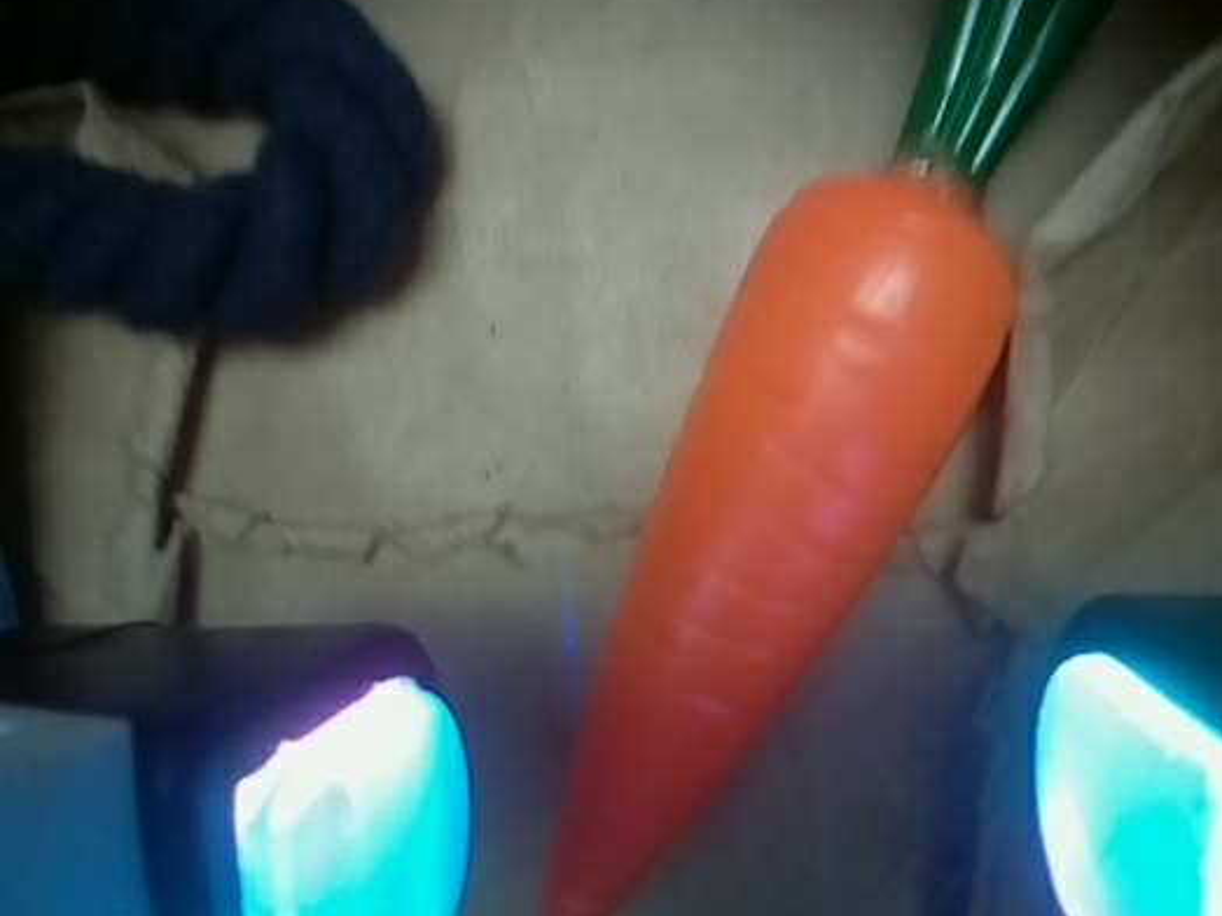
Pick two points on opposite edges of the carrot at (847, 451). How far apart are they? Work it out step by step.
Physical size ≈ 2.6 cm
Endpoints: (703, 380), (926, 491)
Size in pixels = √((926 − 703)² + (491 − 380)²) = 249 px
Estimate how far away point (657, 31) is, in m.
0.09
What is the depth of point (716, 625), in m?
0.08
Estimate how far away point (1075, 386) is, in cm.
9.4
